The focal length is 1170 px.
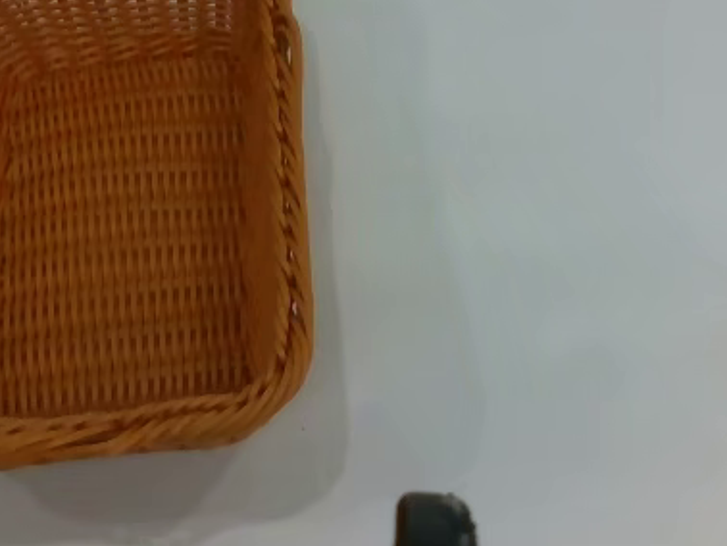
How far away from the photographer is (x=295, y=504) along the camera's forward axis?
1.639ft

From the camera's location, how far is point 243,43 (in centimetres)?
61.7

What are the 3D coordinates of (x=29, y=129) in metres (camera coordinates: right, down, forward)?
(-0.178, -0.077, 0.619)

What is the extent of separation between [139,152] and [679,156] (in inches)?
10.78

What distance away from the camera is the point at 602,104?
0.608 metres

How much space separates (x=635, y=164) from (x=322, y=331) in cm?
17.9

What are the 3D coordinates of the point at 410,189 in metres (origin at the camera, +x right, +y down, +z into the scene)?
(0.024, -0.042, 0.586)

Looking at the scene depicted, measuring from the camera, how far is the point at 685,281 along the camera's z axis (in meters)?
0.548

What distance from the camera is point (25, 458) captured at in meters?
0.426

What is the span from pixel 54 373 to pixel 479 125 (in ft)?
0.809

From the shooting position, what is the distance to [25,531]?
50.0 centimetres

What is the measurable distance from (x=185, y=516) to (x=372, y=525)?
3.14 inches

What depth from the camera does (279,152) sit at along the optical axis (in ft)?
1.621

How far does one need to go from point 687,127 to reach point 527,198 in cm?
9.1

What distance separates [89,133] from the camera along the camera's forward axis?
0.615 meters

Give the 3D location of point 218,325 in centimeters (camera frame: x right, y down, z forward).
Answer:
(-6.8, 2.5, 54.5)

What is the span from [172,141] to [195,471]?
18.7cm

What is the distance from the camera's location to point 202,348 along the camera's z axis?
53.9cm
